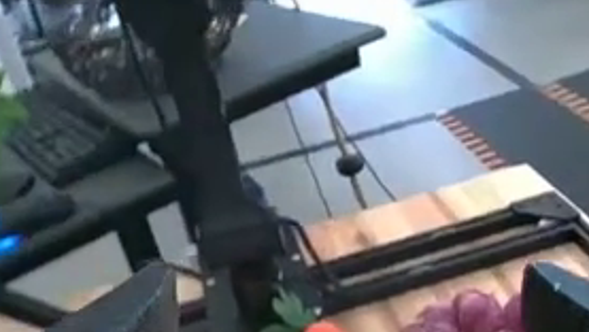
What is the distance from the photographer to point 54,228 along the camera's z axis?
94.5cm

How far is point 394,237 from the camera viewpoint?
0.870 meters

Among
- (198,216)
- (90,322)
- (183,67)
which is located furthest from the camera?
(198,216)

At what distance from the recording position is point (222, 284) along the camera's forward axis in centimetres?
81.4

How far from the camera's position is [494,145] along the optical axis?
2883 mm

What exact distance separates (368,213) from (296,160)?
2.147 m

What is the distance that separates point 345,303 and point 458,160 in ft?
7.080

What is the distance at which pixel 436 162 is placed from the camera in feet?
9.352

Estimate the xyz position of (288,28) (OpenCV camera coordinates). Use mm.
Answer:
(-12, -255, 1286)

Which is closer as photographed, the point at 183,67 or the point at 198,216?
the point at 183,67

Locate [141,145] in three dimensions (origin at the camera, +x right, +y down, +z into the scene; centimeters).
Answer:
(-24.3, -3.2, 109.7)

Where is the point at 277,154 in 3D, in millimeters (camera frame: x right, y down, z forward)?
(-78, -53, 3171)

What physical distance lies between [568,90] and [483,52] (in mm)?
717

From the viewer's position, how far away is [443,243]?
823mm

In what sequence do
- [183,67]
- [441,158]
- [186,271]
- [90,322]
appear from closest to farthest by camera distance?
[90,322]
[183,67]
[186,271]
[441,158]

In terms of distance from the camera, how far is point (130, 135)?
1045 millimetres

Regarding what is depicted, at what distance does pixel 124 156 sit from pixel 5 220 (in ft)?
0.714

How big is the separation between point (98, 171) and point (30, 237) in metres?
0.171

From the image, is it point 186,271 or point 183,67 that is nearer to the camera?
point 183,67

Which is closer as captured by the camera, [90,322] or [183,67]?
[90,322]

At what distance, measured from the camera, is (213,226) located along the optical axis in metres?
0.709

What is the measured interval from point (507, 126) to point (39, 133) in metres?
2.266

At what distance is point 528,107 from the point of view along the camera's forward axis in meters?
3.119
